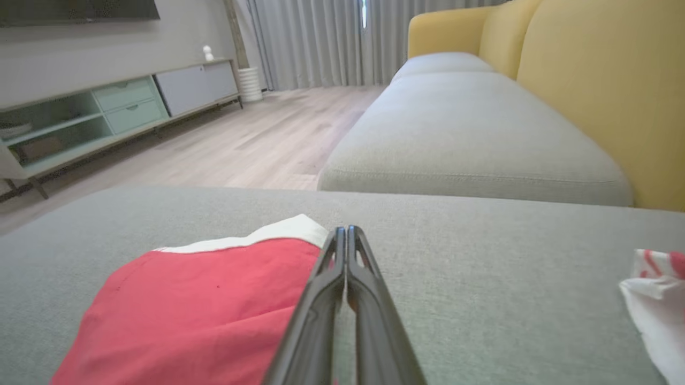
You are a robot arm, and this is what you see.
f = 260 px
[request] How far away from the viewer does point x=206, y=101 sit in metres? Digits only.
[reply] 2.35
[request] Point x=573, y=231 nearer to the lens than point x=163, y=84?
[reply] Yes
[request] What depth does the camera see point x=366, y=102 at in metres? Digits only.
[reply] 2.45
